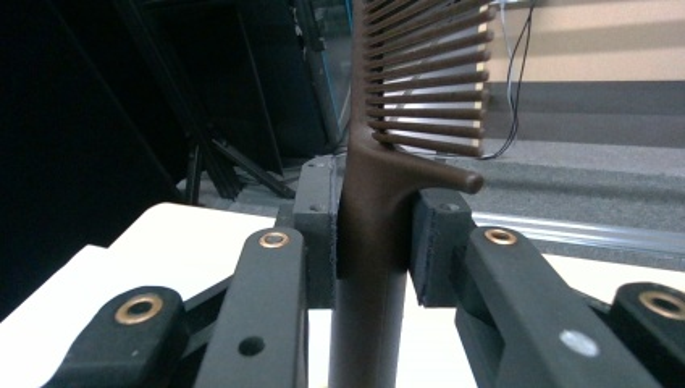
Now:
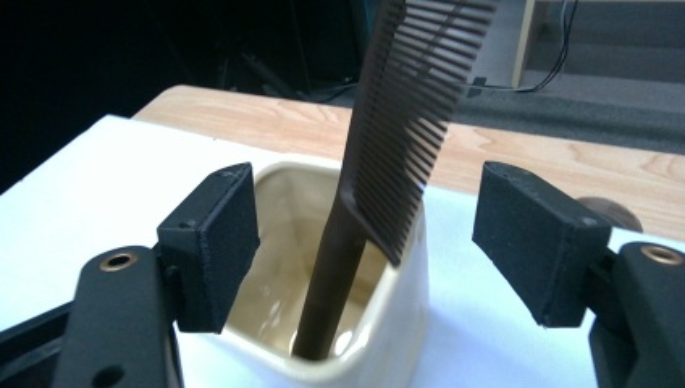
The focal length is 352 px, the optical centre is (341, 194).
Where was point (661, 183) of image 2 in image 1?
hidden
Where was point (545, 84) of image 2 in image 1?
[503, 151]
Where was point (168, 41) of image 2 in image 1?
[138, 133]
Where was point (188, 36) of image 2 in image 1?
[157, 127]
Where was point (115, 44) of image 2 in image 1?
[83, 142]
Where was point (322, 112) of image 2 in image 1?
hidden
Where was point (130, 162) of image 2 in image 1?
hidden
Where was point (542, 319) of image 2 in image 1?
on the gripper
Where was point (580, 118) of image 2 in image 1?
[539, 181]
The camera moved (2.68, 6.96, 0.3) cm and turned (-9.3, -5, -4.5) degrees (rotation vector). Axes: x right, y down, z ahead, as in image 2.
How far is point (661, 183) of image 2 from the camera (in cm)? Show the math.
In image 1: hidden, so can't triangulate
Depth by eye: about 26.0 cm
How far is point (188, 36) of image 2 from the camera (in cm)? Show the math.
In image 1: (157, 127)
Lens distortion: small
Corrected for the turn = (157, 127) rotated by (9.3, 5, 4.5) degrees = (195, 56)
Shift in y = 56 - 36 = 20 px
Pixels from centre = 56 - 194 = -138 px
Depth = (focal length * move down - pixels from centre * move ahead) / shift = (352 * 6.96 - (-138) * 0.3) / 20 = (2449.92 - (-41.4)) / 20 = 2491.32 / 20 = 124.6 cm
